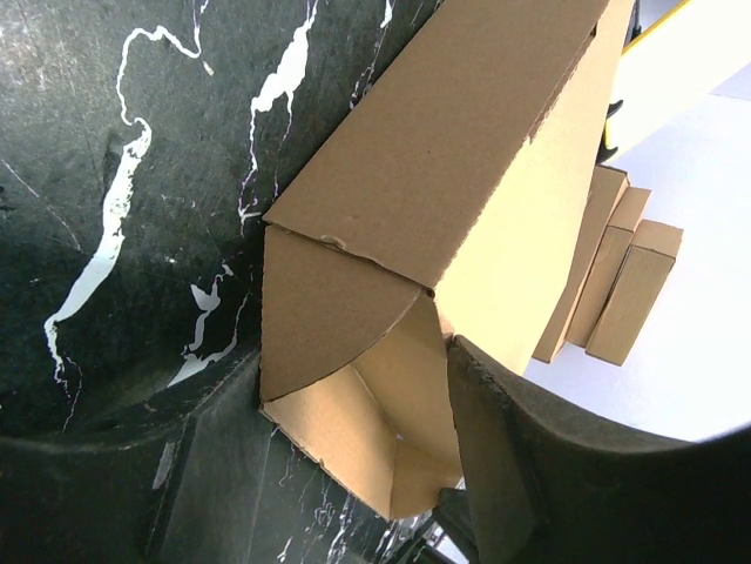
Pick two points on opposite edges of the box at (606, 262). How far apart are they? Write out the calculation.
Real size ≈ 23.1 cm
Opposite edges: (572, 342), (639, 188)
Apparent size = √((639 - 572)² + (342 - 188)²) = 168 px
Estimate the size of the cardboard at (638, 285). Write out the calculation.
Real size ≈ 19.8 cm
Opposite edges: (606, 359), (665, 225)
Apparent size = √((665 - 606)² + (359 - 225)²) = 146 px
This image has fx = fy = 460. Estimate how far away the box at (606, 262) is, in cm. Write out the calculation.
Depth = focal length × real size / apparent size = 460 × 23.1 / 168 = 63.2 cm
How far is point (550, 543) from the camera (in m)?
0.07
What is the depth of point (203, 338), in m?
0.14
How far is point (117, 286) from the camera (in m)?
0.11
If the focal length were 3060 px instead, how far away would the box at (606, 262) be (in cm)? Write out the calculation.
Depth = focal length × real size / apparent size = 3060 × 23.1 / 168 = 420.8 cm
